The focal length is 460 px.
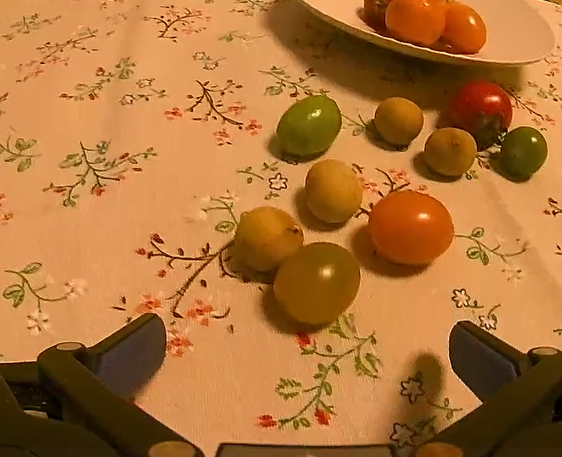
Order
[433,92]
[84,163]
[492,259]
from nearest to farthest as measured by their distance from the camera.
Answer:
1. [492,259]
2. [84,163]
3. [433,92]

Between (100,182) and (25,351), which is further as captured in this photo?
(100,182)

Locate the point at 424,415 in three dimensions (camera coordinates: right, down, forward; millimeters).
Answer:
(50, 66, 145)

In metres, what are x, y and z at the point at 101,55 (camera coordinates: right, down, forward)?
(-0.125, -0.118, 0.280)

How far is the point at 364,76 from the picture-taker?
0.916ft

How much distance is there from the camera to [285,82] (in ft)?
0.883

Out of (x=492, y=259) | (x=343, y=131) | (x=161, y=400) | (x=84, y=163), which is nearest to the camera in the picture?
(x=161, y=400)

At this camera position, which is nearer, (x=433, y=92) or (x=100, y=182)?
(x=100, y=182)

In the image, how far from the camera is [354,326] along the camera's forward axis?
0.168 meters

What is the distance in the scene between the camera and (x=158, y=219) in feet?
0.638

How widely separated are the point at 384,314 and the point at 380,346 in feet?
0.047

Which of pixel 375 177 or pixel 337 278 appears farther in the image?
pixel 375 177

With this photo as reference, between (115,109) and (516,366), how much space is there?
23.4cm

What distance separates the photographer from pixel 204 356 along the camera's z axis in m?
0.156

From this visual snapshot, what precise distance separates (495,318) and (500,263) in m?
0.031

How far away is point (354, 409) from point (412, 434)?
0.074 ft

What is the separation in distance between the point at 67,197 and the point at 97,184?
0.016 m

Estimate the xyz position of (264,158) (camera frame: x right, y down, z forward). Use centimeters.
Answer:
(-0.8, -3.5, 22.4)

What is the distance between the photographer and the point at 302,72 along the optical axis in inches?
10.90

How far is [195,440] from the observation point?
0.136 metres

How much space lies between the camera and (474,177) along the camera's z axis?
226 millimetres

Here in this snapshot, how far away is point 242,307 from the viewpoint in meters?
0.171

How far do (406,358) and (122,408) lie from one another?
11.6 centimetres
